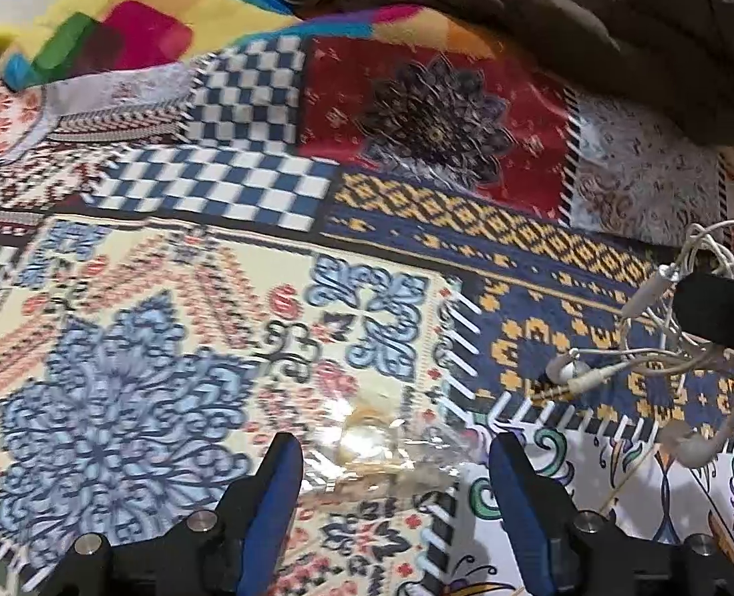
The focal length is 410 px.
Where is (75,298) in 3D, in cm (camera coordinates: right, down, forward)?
(-14.1, -0.4, 16.2)

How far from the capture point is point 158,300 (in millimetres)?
163

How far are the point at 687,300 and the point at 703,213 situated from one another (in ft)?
0.828

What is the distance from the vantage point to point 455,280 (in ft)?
0.598

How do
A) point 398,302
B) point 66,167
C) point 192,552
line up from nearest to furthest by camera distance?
1. point 192,552
2. point 398,302
3. point 66,167

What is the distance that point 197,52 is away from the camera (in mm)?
337

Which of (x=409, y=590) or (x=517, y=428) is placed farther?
(x=517, y=428)

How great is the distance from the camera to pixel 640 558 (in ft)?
0.185

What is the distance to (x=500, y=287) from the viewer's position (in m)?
0.183

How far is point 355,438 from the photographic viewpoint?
0.138 m

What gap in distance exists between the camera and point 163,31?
1.098ft

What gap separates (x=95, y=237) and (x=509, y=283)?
0.704 ft

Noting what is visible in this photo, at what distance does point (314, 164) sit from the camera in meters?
0.219

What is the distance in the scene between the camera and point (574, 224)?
10.90 inches

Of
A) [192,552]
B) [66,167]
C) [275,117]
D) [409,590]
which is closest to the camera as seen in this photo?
[192,552]

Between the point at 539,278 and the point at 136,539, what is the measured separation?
0.207 m

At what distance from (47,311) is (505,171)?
30.1 cm

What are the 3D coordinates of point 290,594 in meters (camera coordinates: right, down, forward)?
(-0.027, 0.093, 0.104)

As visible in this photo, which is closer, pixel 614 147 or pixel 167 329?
pixel 167 329

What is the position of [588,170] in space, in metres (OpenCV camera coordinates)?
(0.159, -0.097, 0.259)

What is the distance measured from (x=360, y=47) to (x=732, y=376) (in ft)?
1.079

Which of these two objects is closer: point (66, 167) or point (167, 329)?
point (167, 329)
